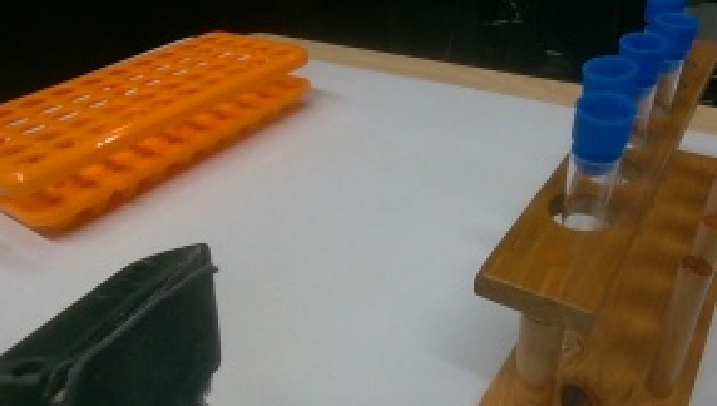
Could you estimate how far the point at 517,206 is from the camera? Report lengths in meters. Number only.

0.325

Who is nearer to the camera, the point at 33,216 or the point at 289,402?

point at 289,402

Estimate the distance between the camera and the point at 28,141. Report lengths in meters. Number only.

0.365

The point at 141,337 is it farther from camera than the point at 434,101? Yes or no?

no

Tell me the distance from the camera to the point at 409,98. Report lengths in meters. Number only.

0.477

